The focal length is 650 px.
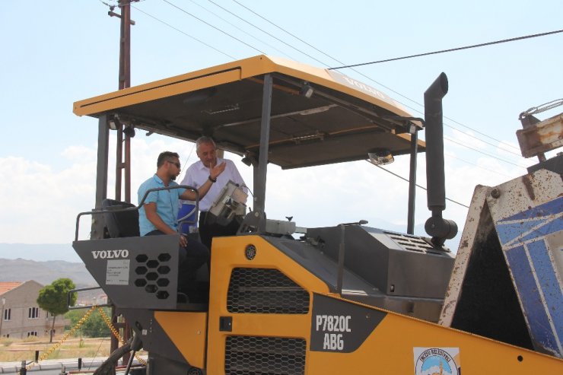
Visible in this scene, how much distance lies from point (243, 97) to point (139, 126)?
1.16m

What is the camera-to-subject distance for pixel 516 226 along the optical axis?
3426 mm

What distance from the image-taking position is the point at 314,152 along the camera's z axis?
6.67 metres

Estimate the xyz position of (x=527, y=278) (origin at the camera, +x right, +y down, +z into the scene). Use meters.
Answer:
(1.28, 0.47, 3.36)

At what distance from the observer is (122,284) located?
4.56 metres

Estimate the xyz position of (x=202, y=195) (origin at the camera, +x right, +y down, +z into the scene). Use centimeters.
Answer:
(-61, 7, 504)

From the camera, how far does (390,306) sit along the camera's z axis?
4.15m

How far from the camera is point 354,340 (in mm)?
3656

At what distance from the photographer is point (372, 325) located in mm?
3604

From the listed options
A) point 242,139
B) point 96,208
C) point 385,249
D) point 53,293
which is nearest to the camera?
point 385,249

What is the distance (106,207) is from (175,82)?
115 cm

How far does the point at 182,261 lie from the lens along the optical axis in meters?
4.43

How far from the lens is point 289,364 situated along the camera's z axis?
400cm

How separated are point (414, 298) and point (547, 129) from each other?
1470 mm

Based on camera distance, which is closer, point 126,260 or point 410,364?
point 410,364

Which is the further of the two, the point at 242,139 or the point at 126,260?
the point at 242,139

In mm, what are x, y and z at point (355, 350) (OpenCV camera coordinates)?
(418, 917, 3639)

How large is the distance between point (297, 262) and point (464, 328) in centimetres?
105

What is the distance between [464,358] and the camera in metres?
3.31

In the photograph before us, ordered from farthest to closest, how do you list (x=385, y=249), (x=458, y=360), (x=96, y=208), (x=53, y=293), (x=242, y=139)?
(x=53, y=293) → (x=242, y=139) → (x=96, y=208) → (x=385, y=249) → (x=458, y=360)

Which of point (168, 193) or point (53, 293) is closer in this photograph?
point (168, 193)

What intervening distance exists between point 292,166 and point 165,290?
3103mm

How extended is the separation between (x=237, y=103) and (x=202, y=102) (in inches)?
16.7
